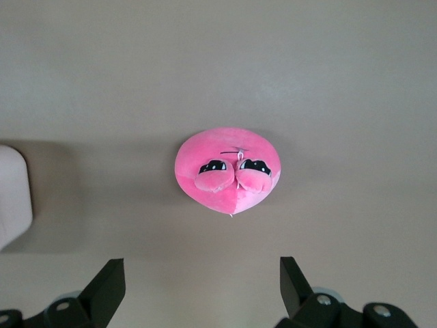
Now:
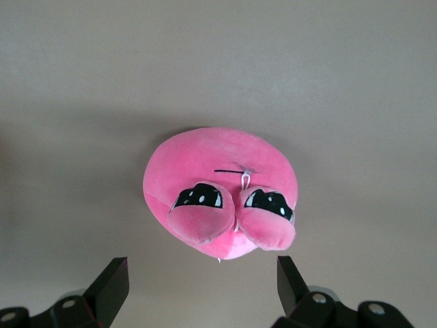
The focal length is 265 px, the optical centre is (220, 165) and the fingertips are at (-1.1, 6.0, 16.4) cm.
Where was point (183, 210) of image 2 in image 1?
[203, 174]
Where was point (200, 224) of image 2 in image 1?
[214, 179]
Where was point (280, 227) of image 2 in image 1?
[261, 177]
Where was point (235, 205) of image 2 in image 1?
[234, 169]
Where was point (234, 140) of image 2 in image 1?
[231, 133]
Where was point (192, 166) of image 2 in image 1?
[206, 152]
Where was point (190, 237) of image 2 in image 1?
[209, 188]
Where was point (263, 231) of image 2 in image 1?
[252, 181]
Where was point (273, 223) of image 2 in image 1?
[257, 176]
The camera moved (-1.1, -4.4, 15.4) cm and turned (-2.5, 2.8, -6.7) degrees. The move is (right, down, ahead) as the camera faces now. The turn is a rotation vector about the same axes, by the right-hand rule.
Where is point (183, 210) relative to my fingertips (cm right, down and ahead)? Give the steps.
In image 1: (203, 174)
Lens distortion: small
Without the rotation = (203, 174) rotated by (2.5, -2.8, 6.7) degrees = (190, 160)
Shift in y = 160 - 210 = -50 px
Pixels from centre = 160 - 165 = -5 px
Depth = (focal length * move down - pixels from centre * move ahead) / shift = (265 * (-4.4) - (-5) * 15.4) / (-50) = (-1166 - (-77)) / (-50) = -1089 / (-50) = 21.8 cm
Right of the camera = (x - centre x) * depth / focal length = (183 - 220) * 21.8 / 265 = -3.0 cm
Down from the camera = (y - centre y) * depth / focal length = (210 - 165) * 21.8 / 265 = 3.7 cm
Offset = (right, down, depth) - fingertips = (-3.0, 3.7, 21.8) - (-1.1, 6.0, 16.4) = (-1.9, -2.3, 5.4) cm
Between the fingers? no
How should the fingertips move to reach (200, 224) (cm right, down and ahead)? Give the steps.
In image 1: (214, 179)
Lens distortion: small
Without the rotation = (214, 179) rotated by (2.5, -2.8, 6.7) degrees = (200, 166)
Shift in y = 166 - 224 = -58 px
Pixels from centre = 166 - 165 = 1 px
Depth = (focal length * move down - pixels from centre * move ahead) / shift = (265 * (-4.4) - 1 * 15.4) / (-58) = (-1166 - 15.4) / (-58) = -1181.4 / (-58) = 20.4 cm
Right of the camera = (x - centre x) * depth / focal length = (200 - 220) * 20.4 / 265 = -1.5 cm
Down from the camera = (y - centre y) * depth / focal length = (224 - 165) * 20.4 / 265 = 4.5 cm
Offset = (right, down, depth) - fingertips = (-1.5, 4.5, 20.4) - (-1.1, 6.0, 16.4) = (-0.4, -1.5, 4.0) cm
Between the fingers? no
